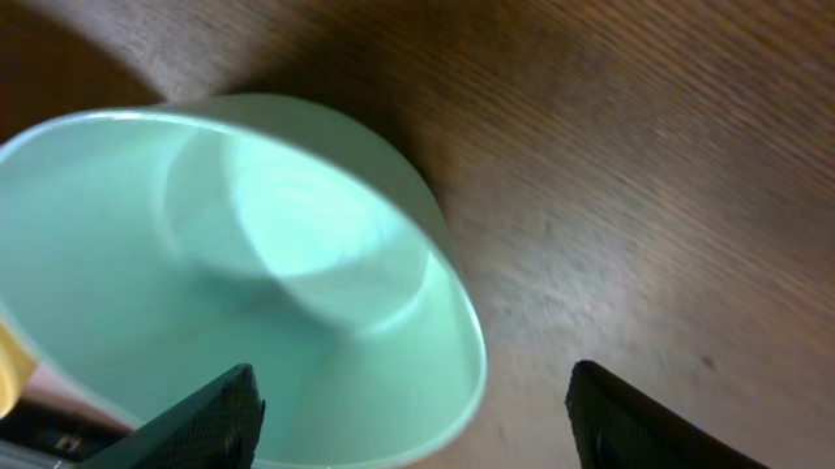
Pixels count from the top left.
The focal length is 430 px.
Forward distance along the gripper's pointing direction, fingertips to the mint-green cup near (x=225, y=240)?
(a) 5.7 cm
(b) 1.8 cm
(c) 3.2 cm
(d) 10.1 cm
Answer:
a
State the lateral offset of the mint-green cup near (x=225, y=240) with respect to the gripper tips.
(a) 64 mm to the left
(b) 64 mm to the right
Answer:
a
